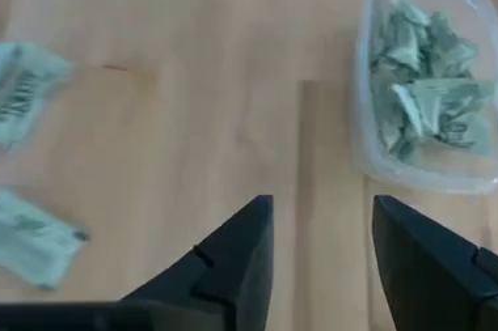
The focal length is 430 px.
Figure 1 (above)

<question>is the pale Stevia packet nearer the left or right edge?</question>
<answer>Left</answer>
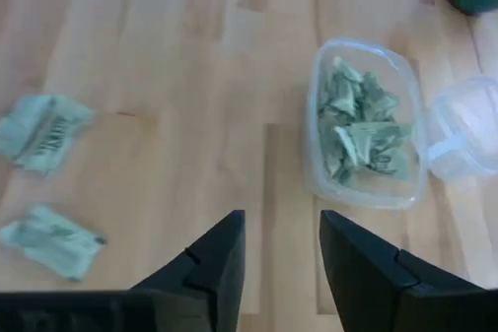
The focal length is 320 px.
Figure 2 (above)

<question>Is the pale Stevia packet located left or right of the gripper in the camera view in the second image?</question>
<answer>Left</answer>
